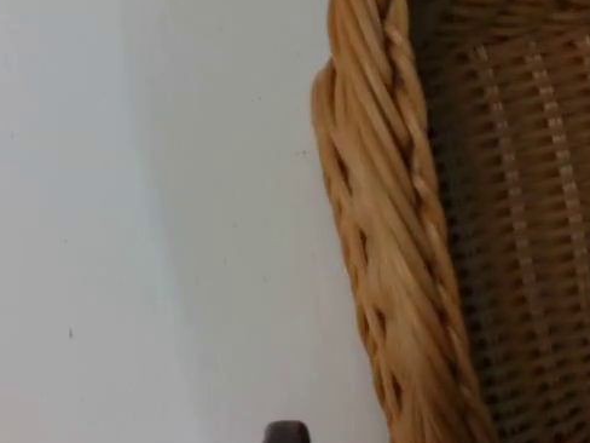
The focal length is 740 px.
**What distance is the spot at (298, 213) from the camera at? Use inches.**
About 9 inches from the camera.

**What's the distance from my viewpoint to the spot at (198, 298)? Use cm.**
21 centimetres from the camera.

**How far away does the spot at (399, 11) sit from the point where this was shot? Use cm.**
Looks like 18 centimetres.

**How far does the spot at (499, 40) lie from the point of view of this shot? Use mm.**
Looks like 240 millimetres.

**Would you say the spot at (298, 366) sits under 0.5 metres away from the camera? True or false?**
true

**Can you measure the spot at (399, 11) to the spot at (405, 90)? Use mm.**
19 millimetres

